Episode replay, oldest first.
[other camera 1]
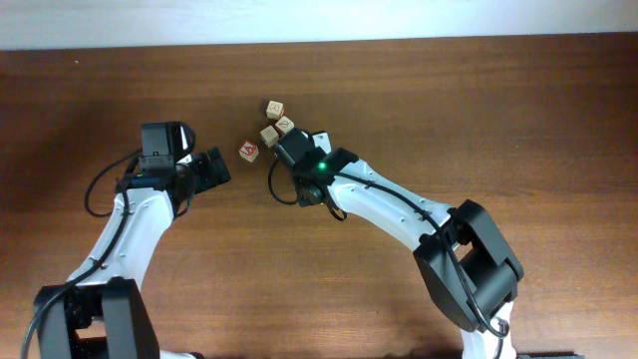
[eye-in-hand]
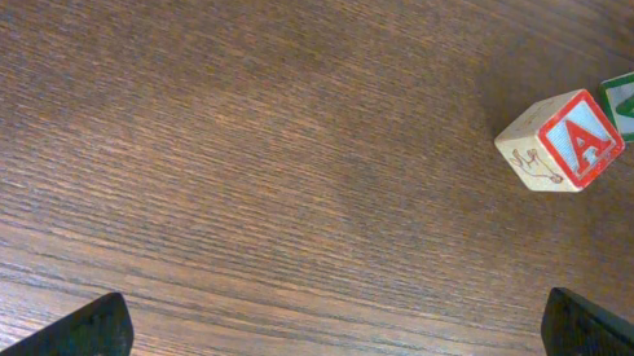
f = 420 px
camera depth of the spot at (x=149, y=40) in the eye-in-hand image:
168 millimeters
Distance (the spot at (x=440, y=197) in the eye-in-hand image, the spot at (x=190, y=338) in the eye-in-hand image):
117 millimeters
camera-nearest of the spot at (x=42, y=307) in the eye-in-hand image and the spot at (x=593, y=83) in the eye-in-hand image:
The spot at (x=42, y=307) in the eye-in-hand image
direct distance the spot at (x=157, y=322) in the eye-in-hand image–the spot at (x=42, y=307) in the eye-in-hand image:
41 millimeters
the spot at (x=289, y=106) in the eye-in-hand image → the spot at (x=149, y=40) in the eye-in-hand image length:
61 millimeters
